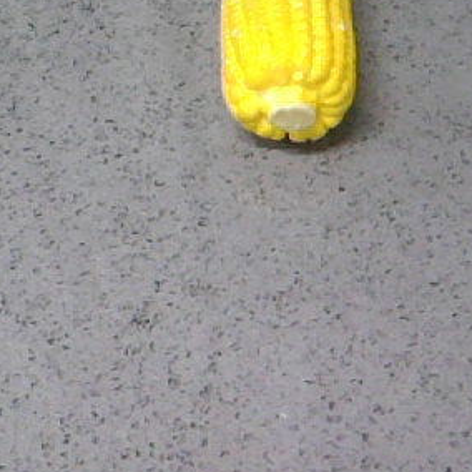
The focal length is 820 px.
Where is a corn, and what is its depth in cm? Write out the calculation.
Location: (286, 24)
Opposite edges: (221, 33), (356, 33)
Apparent span = 356 - 221 = 135 px
Actual span: about 5.0 cm
Distance = focal length * actual span / apparent span = 820 * 5.0 / 135 = 30.4 cm
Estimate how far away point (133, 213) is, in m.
0.31
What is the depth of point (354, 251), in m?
0.30
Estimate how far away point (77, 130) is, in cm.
33.0
